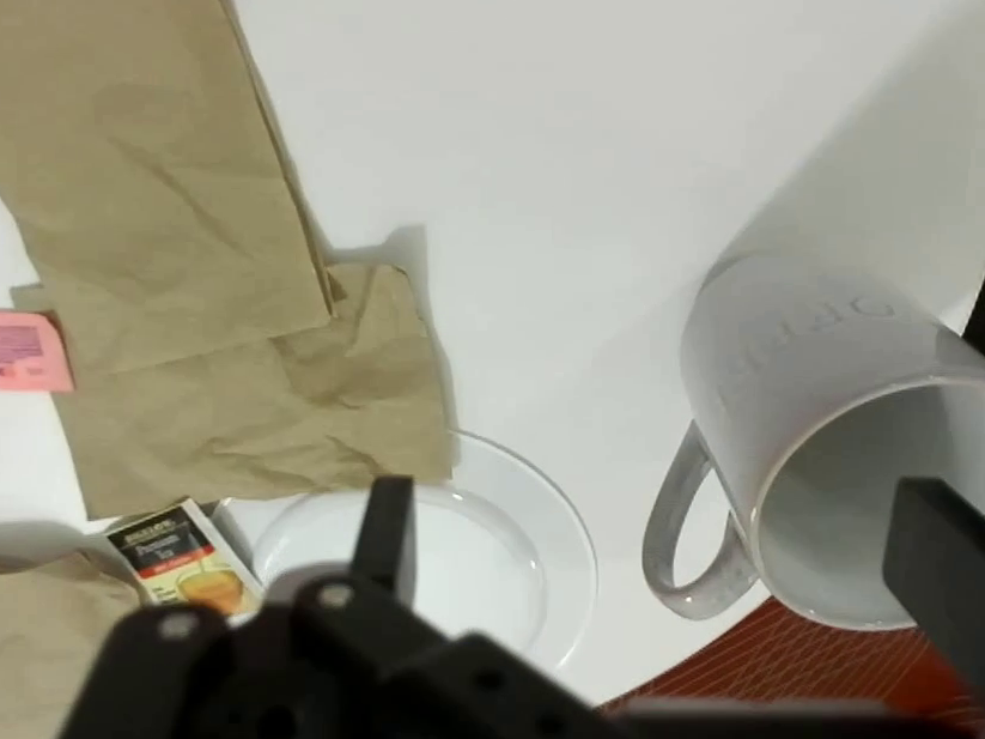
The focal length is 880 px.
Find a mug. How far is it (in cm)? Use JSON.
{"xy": [790, 337], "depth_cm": 26.3}
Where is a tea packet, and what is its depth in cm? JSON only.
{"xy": [186, 556], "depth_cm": 38.5}
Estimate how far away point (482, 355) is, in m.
0.348
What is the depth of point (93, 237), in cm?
32.1
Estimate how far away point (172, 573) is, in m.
0.390
